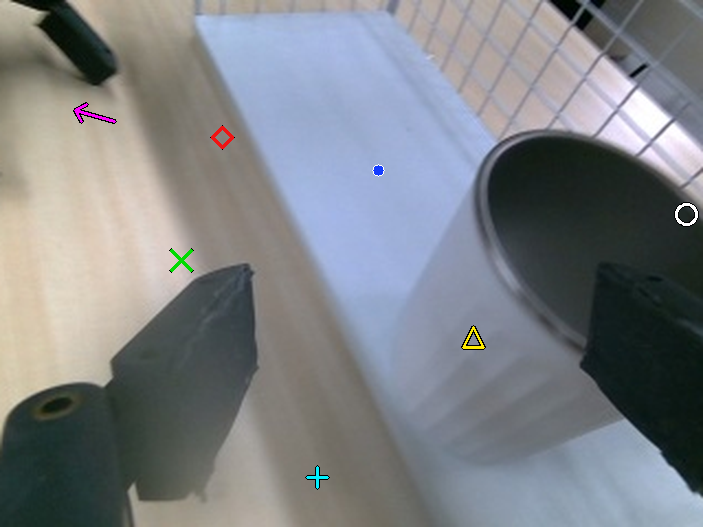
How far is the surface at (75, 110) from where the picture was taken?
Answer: Around 27.0 centimeters.
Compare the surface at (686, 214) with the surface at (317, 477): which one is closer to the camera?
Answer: The surface at (686, 214).
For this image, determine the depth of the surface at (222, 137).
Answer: Around 28.1 centimeters.
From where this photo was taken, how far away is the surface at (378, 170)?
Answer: Around 27.0 centimeters.
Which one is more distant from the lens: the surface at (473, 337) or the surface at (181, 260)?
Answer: The surface at (181, 260).
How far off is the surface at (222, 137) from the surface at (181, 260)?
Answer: Around 8.8 centimeters.
